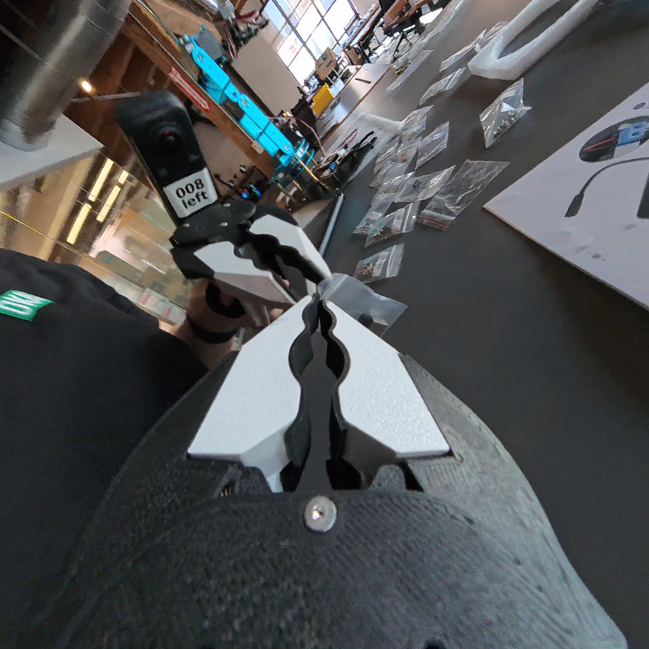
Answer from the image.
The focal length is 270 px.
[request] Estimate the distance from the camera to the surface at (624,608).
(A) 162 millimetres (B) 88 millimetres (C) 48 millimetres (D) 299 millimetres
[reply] (B) 88 millimetres
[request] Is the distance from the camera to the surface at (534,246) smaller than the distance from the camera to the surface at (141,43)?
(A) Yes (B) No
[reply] (A) Yes
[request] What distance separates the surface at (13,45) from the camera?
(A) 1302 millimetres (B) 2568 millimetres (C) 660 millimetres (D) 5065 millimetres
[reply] (B) 2568 millimetres
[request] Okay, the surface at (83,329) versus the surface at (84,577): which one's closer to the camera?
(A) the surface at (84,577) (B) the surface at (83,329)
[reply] (A) the surface at (84,577)
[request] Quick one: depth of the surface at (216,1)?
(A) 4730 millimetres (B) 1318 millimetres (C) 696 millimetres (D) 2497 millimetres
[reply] (A) 4730 millimetres
